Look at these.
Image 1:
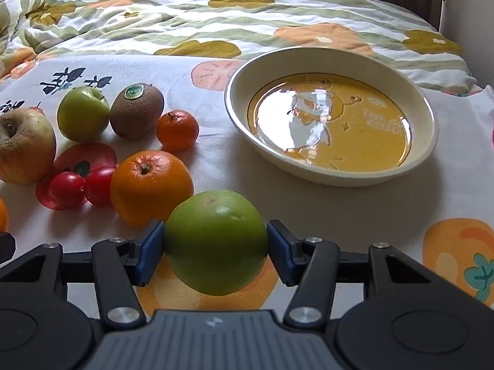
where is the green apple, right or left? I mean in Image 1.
Left.
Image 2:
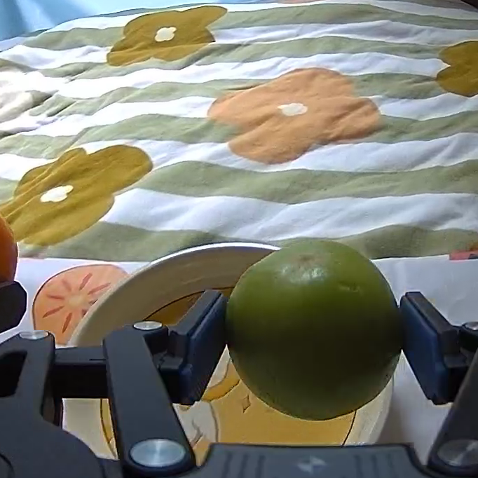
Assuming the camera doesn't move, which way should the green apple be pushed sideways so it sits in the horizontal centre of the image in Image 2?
Left.
